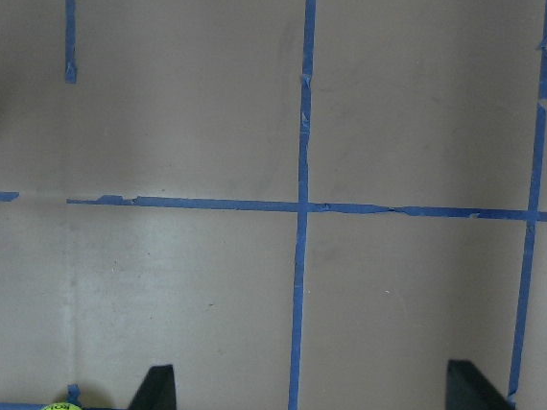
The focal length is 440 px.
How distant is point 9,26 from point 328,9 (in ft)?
1.072

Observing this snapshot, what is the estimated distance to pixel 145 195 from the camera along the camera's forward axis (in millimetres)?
469

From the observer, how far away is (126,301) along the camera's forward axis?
482 millimetres

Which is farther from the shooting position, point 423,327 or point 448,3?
point 423,327

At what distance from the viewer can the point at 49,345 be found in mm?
490

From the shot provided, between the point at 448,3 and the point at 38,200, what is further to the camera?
the point at 38,200

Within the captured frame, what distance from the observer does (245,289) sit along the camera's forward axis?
1.560ft

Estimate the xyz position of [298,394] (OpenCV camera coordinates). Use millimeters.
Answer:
(28, 208, 485)

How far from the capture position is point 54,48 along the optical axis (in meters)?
0.458

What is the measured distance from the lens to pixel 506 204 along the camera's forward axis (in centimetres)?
45.6

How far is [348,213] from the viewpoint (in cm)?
46.3

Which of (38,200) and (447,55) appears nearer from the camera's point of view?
(447,55)

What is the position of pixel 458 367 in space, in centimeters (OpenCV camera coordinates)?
(5.8, 5.1, 13.7)

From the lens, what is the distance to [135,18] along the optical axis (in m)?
0.451

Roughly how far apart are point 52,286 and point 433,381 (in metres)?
0.427

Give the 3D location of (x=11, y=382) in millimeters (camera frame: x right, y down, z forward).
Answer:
(-294, 199, 496)

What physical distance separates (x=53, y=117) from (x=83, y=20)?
10.3cm

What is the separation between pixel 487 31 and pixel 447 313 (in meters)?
0.292

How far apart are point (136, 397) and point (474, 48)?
450 millimetres

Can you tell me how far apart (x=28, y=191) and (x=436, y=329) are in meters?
0.460

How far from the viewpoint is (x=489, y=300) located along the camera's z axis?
467 millimetres
